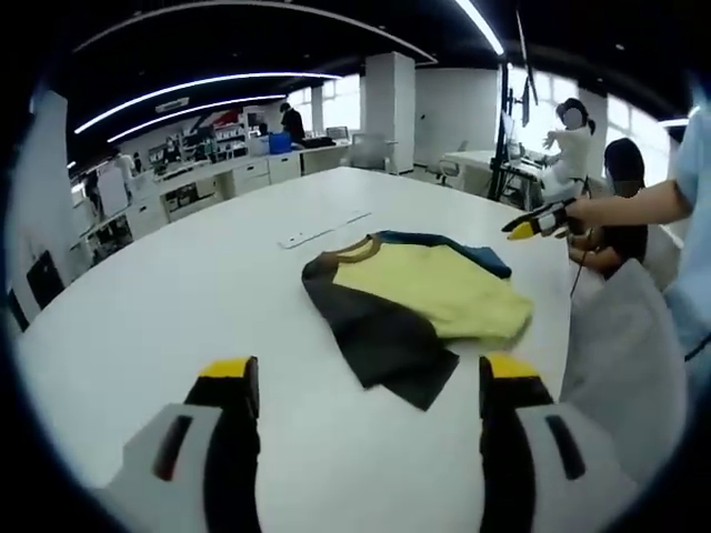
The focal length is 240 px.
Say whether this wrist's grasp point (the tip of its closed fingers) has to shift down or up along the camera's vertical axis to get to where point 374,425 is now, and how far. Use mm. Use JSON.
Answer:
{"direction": "down", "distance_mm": 122}

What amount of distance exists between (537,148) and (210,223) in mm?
4995

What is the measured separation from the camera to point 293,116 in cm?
375.9

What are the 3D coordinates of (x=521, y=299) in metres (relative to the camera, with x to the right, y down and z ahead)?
(0.252, 0.063, 0.316)

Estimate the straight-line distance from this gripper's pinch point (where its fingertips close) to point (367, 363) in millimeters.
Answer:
151

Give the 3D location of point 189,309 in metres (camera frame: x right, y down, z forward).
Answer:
(-0.322, 0.089, 0.330)

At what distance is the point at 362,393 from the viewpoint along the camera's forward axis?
0.234 metres

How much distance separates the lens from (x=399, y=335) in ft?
0.920

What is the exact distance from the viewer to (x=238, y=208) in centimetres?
76.6

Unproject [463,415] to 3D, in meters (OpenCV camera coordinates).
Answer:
(0.107, 0.171, 0.199)

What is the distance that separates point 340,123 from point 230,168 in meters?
4.355

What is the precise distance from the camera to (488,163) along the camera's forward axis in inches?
74.35

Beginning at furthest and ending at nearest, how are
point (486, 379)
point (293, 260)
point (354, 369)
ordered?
1. point (293, 260)
2. point (354, 369)
3. point (486, 379)

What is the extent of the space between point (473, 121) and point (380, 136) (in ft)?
8.782

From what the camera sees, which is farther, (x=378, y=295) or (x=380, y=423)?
(x=378, y=295)

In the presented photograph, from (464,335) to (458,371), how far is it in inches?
1.84

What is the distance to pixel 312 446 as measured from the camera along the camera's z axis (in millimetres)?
176

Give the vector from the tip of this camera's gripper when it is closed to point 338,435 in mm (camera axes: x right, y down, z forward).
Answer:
(-26, 129, 64)

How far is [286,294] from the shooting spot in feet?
1.232

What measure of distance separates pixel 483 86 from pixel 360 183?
15.748ft

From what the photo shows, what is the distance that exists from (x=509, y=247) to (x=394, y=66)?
4494mm

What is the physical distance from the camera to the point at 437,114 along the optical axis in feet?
14.202

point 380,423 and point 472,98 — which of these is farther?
point 472,98

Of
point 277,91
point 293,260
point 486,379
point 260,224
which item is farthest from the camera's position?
point 277,91

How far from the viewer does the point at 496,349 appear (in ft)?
0.891

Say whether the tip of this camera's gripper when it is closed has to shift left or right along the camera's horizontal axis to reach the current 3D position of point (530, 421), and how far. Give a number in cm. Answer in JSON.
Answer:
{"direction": "right", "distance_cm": 5.7}

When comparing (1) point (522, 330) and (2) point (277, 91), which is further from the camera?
(2) point (277, 91)
